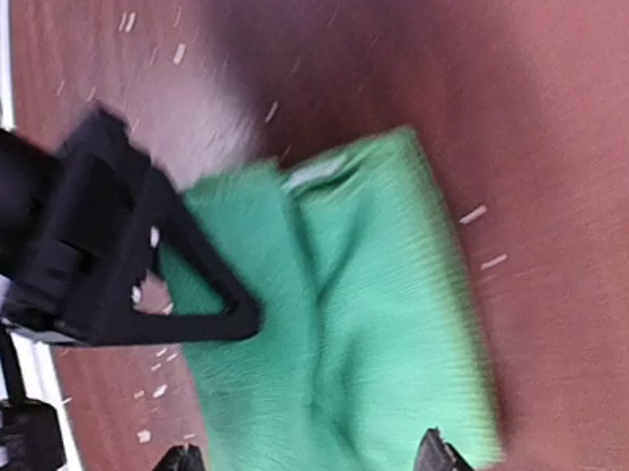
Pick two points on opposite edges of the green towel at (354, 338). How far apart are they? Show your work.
Real size ≈ 12.0 cm
Edge pixels: (195, 377), (470, 311)
Size in pixels = √((470 - 195)² + (377 - 311)²) = 283 px
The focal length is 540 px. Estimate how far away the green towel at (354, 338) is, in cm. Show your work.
Depth = focal length × real size / size in pixels = 540 × 12.0 / 283 = 22.9 cm
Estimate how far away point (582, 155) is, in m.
0.21
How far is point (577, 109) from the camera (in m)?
0.21
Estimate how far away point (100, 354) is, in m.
0.30
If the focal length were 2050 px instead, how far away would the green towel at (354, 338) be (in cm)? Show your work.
Depth = focal length × real size / size in pixels = 2050 × 12.0 / 283 = 86.9 cm
